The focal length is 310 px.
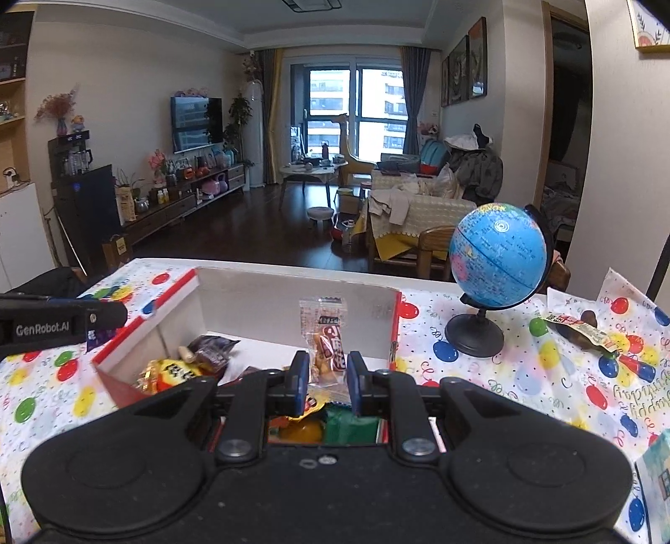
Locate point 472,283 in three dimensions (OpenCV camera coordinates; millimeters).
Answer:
(175, -3, 354)

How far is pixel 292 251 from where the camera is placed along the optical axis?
2.532 metres

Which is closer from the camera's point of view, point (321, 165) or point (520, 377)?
point (520, 377)

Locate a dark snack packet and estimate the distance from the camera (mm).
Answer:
(582,331), 376 mm

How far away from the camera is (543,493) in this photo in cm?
3.5

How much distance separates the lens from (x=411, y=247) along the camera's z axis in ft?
6.728

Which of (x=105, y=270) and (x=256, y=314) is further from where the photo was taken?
(x=105, y=270)

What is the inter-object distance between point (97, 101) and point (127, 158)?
0.700m

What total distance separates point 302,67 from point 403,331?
5083mm

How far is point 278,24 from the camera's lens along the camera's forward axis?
10.161ft

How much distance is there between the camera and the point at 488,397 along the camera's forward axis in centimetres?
7.4

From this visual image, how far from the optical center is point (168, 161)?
290.6cm

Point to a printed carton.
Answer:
(658,477)

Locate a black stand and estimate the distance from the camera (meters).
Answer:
(475, 336), 0.417 meters

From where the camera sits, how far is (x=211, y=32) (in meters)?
2.648

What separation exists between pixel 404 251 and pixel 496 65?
4.944 feet

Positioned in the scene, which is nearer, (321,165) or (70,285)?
(70,285)

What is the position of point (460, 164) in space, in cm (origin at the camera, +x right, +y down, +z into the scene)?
(89.4, -81.9, 186.8)

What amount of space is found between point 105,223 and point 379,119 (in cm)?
399.5

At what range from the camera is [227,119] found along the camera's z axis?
12.769 feet
